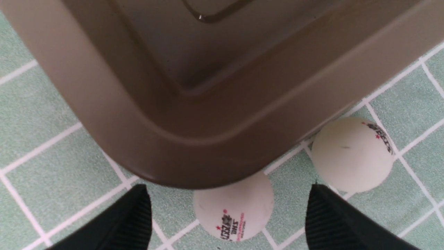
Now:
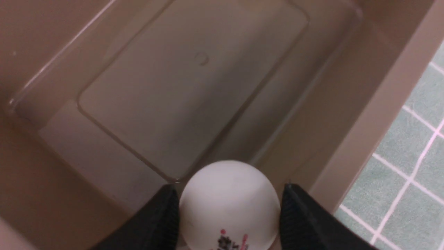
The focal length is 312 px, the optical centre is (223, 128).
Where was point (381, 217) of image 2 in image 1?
[410, 140]
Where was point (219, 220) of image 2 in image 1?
moved
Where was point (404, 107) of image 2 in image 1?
out of view
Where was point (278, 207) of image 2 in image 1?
on the gripper
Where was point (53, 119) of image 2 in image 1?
out of view
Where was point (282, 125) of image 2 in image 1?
[341, 2]
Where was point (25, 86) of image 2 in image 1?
out of view
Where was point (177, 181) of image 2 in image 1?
[200, 17]
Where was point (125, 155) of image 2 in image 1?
out of view
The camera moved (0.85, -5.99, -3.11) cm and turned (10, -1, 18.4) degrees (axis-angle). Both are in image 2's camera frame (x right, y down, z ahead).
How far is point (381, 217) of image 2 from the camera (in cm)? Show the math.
In image 1: (410, 140)
Lens distortion: small
Corrected for the turn = (410, 140) rotated by (-10, 1, -18.4) degrees = (421, 133)
Shift in y = 133 - 217 = -84 px
Pixels from centre = 133 - 128 = 5 px
Depth = (focal length · move down - pixels from centre · move ahead) / shift = (312 · (-5.99) - 5 · (-3.11)) / (-84) = (-1868.88 - (-15.55)) / (-84) = -1853.33 / (-84) = 22.1 cm
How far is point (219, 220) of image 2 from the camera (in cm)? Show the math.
In image 1: it moved, so can't triangulate
Estimated depth ≈ 10.3 cm
